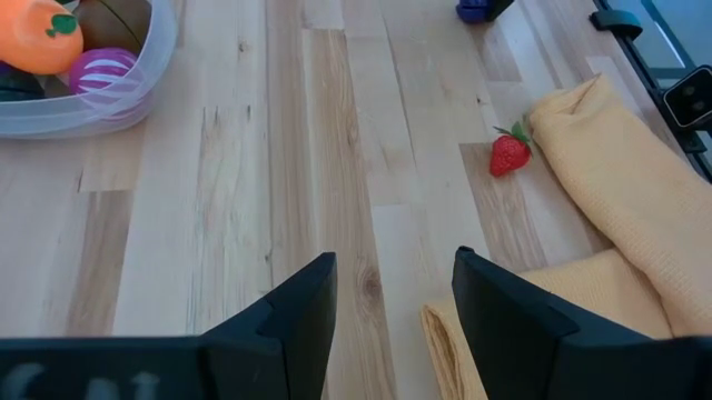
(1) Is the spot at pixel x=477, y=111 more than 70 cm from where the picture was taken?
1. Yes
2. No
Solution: 2.
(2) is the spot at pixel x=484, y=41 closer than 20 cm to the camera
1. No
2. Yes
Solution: 1.
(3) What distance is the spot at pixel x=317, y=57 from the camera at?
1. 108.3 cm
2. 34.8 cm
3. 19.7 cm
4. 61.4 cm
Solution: 2.
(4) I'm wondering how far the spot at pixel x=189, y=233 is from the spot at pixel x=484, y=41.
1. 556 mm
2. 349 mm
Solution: 2.
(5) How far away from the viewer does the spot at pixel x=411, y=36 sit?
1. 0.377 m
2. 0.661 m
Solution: 1.
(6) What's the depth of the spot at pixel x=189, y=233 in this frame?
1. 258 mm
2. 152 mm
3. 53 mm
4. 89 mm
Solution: 1.
